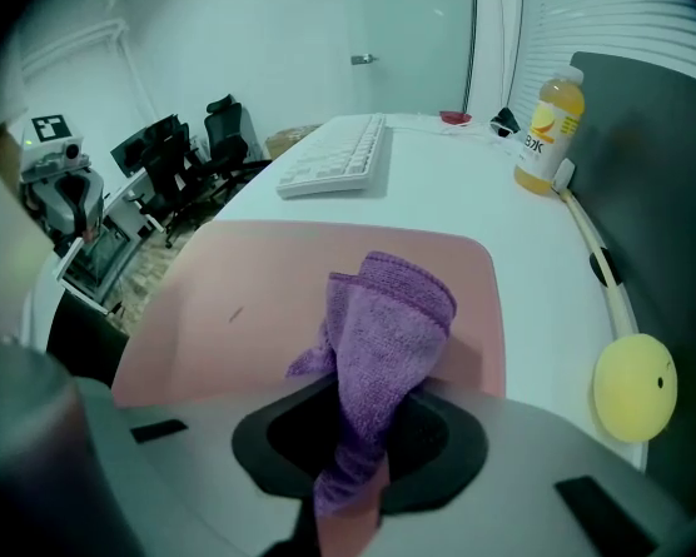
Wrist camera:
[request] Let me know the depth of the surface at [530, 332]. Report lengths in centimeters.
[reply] Approximately 10.9 cm
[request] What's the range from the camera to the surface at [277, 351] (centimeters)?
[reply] Approximately 13.8 cm
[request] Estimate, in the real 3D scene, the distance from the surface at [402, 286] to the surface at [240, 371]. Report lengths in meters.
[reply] Approximately 0.138 m
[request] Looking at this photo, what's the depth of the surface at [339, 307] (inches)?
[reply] Approximately 4.0 in
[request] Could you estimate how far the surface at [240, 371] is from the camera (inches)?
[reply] Approximately 5.2 in
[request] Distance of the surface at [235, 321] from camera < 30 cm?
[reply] Yes
